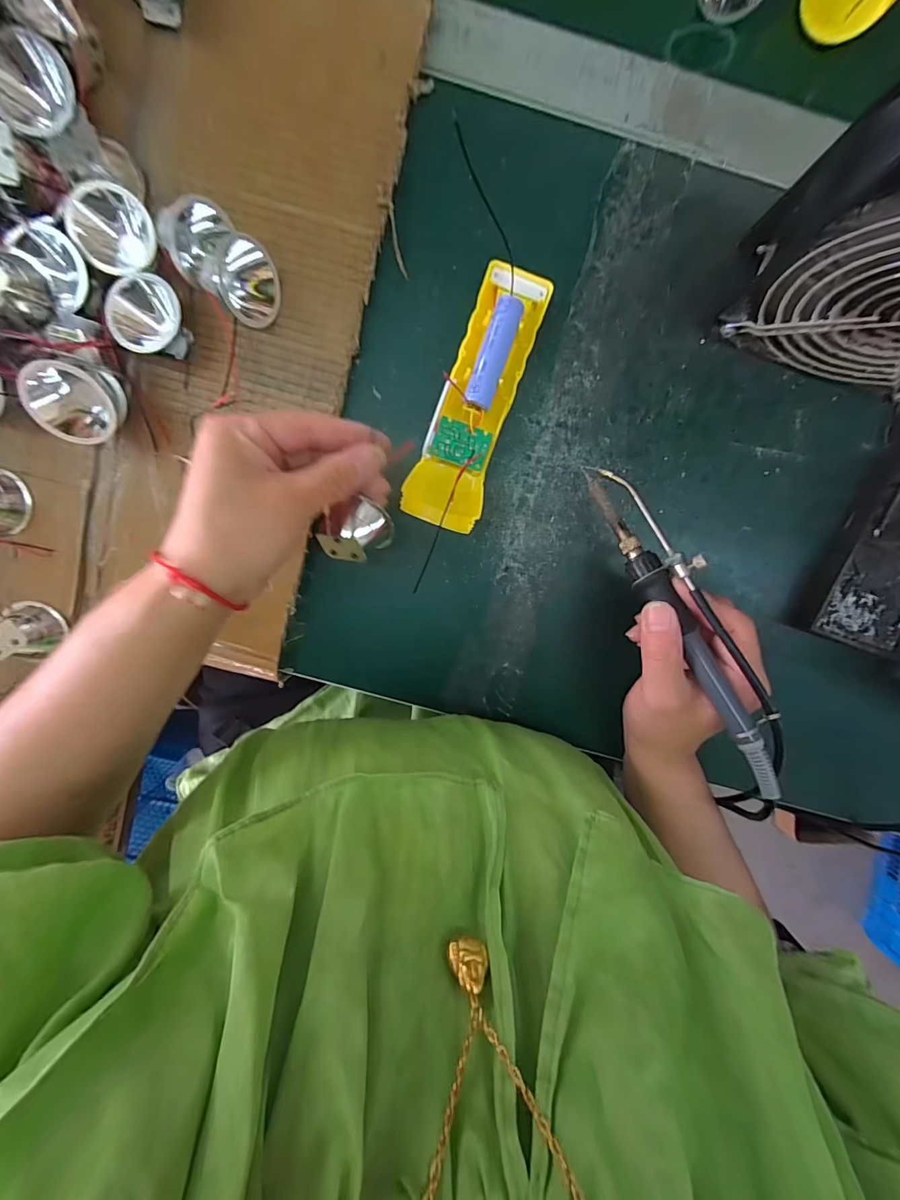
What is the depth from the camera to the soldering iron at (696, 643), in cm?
24.8
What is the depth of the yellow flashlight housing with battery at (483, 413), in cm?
27.9
